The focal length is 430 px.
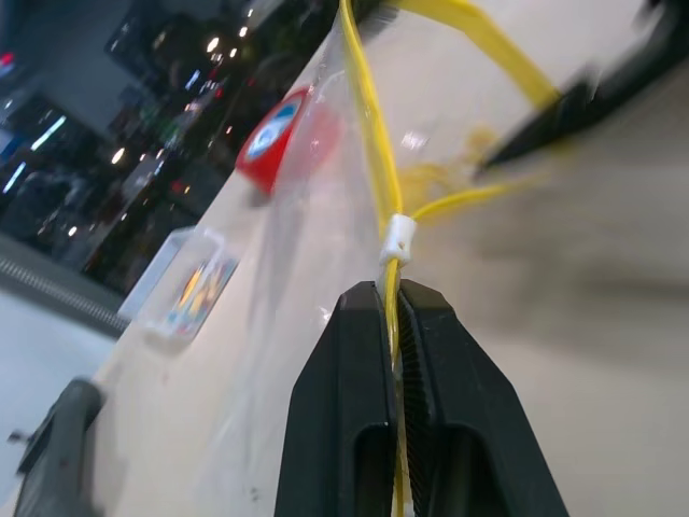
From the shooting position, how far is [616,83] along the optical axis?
0.132 metres

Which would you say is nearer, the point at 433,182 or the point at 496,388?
the point at 496,388

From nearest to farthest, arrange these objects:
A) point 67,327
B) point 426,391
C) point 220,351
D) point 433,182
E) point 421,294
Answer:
point 426,391
point 421,294
point 433,182
point 220,351
point 67,327

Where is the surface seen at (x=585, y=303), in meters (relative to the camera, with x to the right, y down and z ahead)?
(0.080, 0.013, 0.142)

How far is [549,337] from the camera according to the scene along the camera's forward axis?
0.143 metres

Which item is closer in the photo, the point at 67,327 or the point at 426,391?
the point at 426,391

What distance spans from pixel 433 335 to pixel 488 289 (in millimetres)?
109

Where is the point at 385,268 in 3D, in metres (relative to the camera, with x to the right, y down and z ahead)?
(0.009, 0.001, 0.095)

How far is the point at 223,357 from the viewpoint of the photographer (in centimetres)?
30.8

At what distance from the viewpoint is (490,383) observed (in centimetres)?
6.5

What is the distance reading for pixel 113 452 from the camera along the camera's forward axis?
34.1 cm

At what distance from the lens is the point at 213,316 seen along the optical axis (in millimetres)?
365

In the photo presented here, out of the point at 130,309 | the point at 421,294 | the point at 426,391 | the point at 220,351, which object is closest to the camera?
the point at 426,391

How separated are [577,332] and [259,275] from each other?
0.256m

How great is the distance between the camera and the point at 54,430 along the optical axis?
14.16 inches

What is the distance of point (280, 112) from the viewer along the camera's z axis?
440 millimetres

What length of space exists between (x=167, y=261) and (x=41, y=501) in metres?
0.236

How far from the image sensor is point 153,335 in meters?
0.438

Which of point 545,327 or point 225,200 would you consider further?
point 225,200

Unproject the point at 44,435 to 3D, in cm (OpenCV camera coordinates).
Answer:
(-27.0, 15.5, 37.8)

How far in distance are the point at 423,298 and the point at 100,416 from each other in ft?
1.432

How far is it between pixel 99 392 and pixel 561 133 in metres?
0.453

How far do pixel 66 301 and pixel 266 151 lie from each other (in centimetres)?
46.1
